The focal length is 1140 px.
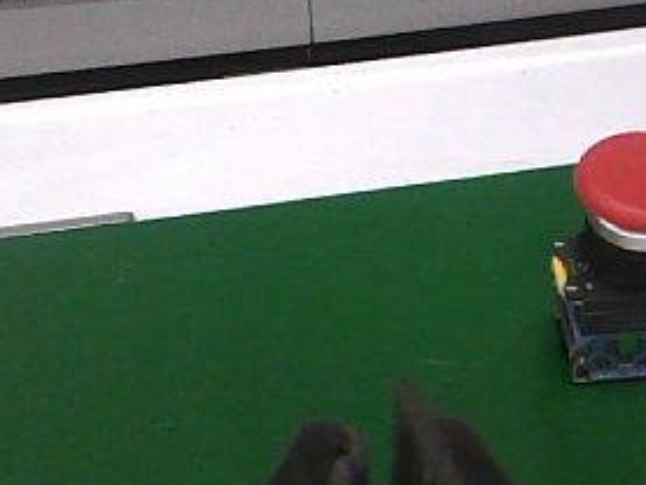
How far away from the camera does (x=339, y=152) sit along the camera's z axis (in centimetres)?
53.7

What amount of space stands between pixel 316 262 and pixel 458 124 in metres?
0.178

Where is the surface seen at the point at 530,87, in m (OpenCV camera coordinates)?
(0.103, -0.077, 0.565)

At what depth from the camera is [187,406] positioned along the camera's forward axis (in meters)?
0.355

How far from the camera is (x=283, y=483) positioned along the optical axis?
0.342ft

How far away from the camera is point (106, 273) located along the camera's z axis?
1.295 feet

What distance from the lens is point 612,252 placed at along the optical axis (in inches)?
12.70

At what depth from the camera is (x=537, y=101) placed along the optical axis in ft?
1.824

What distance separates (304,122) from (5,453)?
25.3 cm

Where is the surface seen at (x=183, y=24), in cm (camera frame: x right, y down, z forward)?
(-6.8, -10.7, 56.4)

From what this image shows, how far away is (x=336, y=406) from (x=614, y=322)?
8.8 cm

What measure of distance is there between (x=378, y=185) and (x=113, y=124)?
13.5 centimetres

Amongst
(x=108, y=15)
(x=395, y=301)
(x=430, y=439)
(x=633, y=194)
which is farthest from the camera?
(x=108, y=15)

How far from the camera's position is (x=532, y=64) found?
1.892 ft

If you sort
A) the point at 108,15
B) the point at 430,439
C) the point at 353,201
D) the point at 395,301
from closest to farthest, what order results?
the point at 430,439 → the point at 395,301 → the point at 353,201 → the point at 108,15

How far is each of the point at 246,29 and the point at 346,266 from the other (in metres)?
0.217

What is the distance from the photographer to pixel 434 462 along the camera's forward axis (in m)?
0.108

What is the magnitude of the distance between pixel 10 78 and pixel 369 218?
249 mm

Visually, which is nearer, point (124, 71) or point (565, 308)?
point (565, 308)

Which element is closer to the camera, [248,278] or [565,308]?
[565,308]

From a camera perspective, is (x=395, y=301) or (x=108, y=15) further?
(x=108, y=15)

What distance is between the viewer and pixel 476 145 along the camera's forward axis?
536mm

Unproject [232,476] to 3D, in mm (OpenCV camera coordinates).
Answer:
(-26, 68, 336)
